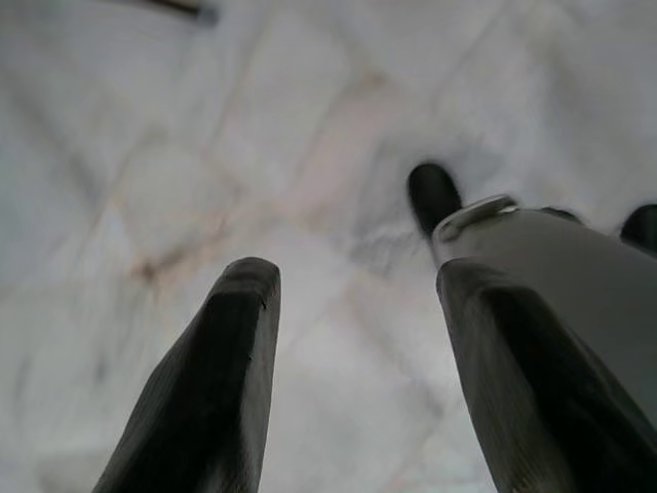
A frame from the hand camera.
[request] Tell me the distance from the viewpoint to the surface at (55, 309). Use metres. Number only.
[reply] 0.770
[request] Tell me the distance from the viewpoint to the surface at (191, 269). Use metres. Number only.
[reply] 0.696
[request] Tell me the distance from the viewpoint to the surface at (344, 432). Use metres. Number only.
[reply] 0.693
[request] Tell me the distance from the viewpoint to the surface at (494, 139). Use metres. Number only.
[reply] 0.602
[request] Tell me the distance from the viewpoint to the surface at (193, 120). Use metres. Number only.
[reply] 0.664
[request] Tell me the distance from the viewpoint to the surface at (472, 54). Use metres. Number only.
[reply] 0.589
